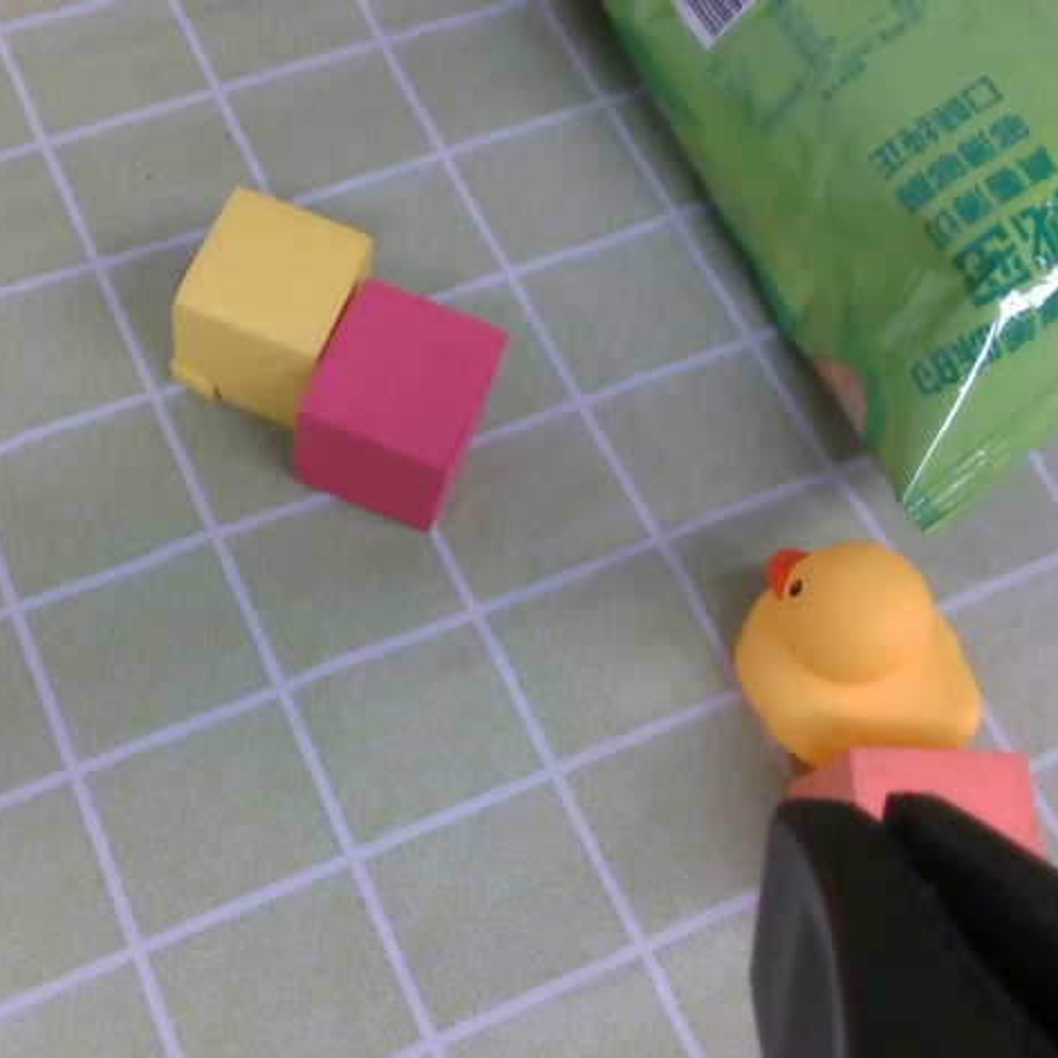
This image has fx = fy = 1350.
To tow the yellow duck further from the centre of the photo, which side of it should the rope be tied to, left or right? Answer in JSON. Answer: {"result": "right"}
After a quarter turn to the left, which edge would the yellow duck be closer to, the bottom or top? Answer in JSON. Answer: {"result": "top"}
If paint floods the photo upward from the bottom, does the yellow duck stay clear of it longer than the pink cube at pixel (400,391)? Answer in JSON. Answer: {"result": "no"}
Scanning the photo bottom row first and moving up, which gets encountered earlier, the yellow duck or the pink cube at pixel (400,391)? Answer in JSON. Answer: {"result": "the yellow duck"}
